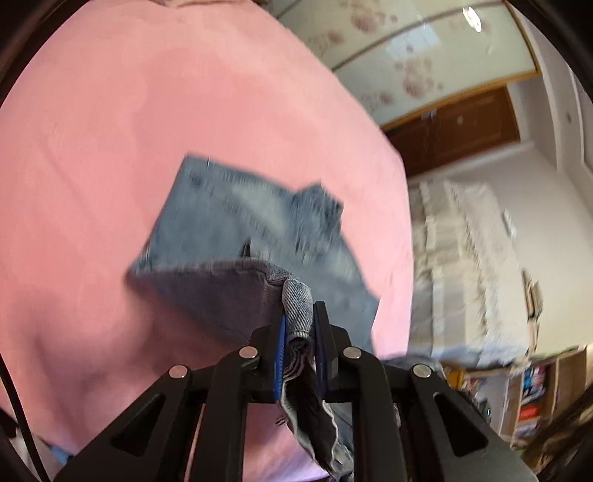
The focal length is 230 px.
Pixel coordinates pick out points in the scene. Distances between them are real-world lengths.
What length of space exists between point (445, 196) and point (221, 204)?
2.18m

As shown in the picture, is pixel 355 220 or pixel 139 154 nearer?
pixel 139 154

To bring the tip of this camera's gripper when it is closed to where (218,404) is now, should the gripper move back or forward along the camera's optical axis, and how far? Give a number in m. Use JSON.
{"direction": "back", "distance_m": 0.079}

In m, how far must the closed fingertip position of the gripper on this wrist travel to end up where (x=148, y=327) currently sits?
0.26

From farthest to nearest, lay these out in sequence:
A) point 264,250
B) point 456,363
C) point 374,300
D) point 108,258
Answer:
point 456,363
point 374,300
point 264,250
point 108,258

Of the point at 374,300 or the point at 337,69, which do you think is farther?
the point at 337,69

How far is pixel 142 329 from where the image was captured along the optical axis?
0.25m

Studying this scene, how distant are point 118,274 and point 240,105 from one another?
0.50 metres

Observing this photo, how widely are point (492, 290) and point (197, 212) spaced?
1.80 metres

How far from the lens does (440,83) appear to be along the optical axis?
4.049ft

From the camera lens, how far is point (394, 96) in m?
1.51

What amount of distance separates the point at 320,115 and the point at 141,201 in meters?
0.77

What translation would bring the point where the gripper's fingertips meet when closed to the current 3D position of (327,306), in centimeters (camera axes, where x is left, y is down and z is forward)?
(-6.9, 9.3, 39.9)

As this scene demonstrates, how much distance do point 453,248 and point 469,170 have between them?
69.97 inches

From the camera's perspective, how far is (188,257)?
33.0cm

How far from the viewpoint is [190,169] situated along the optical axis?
14.59 inches

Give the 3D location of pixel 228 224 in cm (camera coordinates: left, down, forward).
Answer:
(12.7, -5.0, 39.8)

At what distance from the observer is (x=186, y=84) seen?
0.39m

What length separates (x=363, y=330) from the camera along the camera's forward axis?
2.034 feet

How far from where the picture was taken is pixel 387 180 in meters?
1.16

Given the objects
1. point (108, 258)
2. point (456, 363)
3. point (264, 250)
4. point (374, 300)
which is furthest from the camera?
point (456, 363)

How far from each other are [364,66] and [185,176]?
1.90 meters

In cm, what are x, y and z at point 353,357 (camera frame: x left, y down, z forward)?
(-2.0, 3.8, 7.5)

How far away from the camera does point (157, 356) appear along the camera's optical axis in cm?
25.7

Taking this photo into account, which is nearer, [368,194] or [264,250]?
[264,250]

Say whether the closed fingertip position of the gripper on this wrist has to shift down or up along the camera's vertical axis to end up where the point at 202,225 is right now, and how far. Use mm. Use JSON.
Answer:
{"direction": "up", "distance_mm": 79}

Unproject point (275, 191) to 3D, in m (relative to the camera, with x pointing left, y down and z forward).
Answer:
(0.053, -0.140, 0.511)
